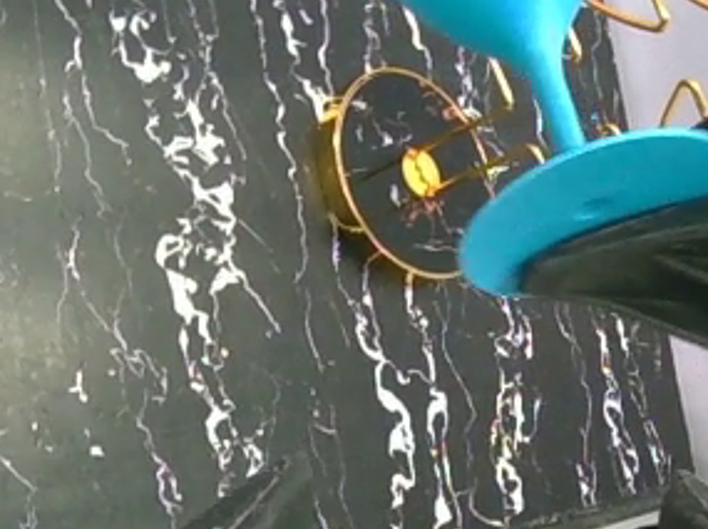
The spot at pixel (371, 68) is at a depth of 73.1 centimetres.
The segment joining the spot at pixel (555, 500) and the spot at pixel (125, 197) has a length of 39.9 centimetres.
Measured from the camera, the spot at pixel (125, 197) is 57.2 centimetres away.
